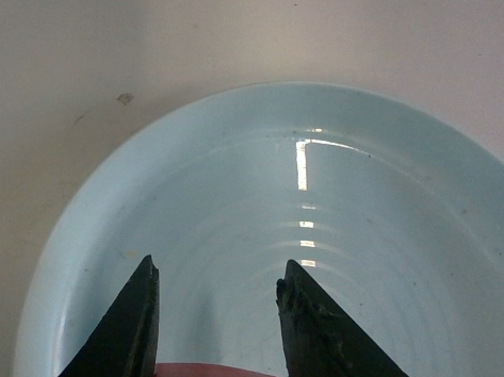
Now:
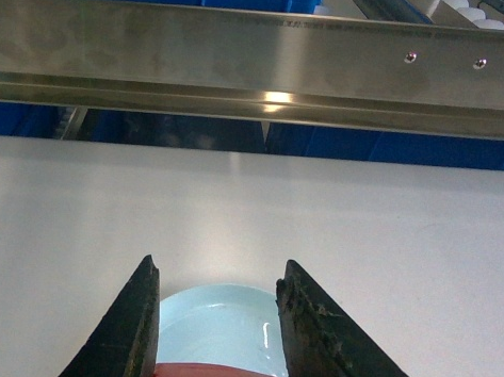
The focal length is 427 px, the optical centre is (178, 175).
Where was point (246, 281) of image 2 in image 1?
[338, 82]
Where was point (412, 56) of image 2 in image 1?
out of view
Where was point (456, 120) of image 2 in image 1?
out of view
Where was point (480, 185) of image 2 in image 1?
out of view
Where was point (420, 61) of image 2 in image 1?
out of view
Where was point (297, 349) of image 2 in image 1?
on the gripper
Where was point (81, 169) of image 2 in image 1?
out of view
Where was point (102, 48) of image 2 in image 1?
out of view
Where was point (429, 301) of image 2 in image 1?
out of view
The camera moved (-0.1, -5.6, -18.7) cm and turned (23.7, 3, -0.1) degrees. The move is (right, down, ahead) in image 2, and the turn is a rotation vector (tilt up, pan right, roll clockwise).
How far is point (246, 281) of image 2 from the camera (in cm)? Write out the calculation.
Match in image 1: (338, 82)
Lens distortion: small
Corrected for the turn = (338, 82) rotated by (-23.7, -3, 0.1) degrees = (312, 262)
Disparity in x = 312 - 246 = 66 px
Pixels from centre = 312 - 178 = 134 px
Depth = (focal length · move right - pixels from centre · move ahead) / disparity = (427 · (-0.1) - 134 · (-18.7)) / 66 = (-42.7 - (-2505.8)) / 66 = 2463.1 / 66 = 37.3 cm
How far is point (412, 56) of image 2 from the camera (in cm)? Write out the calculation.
Match in image 1: out of view, so can't triangulate
Estimated depth ≈ 33.2 cm
